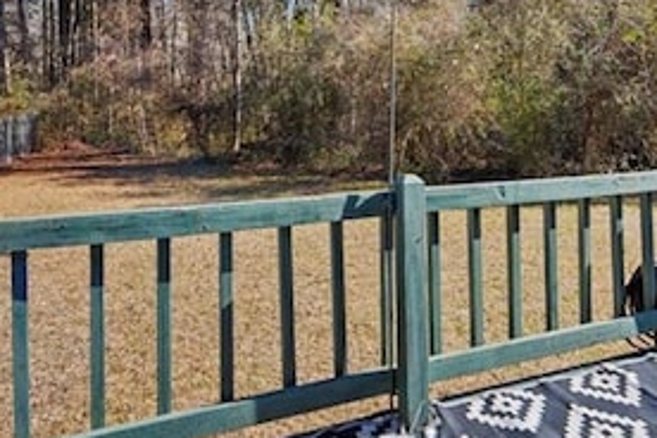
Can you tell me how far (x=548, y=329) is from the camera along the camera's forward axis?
265 centimetres

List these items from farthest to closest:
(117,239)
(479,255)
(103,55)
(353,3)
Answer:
(103,55) > (353,3) > (479,255) > (117,239)

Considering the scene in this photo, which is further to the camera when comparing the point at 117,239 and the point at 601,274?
the point at 601,274

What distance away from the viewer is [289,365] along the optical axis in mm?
2303

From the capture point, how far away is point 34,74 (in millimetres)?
17348

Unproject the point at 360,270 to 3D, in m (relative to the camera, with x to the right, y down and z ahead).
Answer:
(0.29, 0.38, 5.62)

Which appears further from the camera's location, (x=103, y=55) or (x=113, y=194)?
(x=103, y=55)

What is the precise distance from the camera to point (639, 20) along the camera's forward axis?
8300 mm

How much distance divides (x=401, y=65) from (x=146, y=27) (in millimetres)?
6727

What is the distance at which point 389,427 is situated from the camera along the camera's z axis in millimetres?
2406

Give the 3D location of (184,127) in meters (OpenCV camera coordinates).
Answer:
(-2.81, -1.89, 13.53)

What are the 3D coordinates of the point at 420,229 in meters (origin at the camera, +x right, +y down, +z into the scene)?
(0.32, 0.03, 2.29)

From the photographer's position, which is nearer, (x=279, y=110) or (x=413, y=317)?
(x=413, y=317)

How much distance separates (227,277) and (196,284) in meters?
3.30

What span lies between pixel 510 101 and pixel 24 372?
318 inches

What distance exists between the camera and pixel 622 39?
8.39 m

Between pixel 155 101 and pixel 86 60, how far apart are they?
3.15 meters

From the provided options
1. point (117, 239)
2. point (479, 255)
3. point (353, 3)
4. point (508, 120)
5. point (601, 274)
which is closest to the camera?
point (117, 239)

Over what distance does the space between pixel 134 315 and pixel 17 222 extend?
107 inches

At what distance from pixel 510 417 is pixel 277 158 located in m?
9.89

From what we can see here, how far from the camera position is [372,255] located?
6035mm

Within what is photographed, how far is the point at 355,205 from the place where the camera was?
7.53 feet

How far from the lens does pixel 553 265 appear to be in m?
2.59
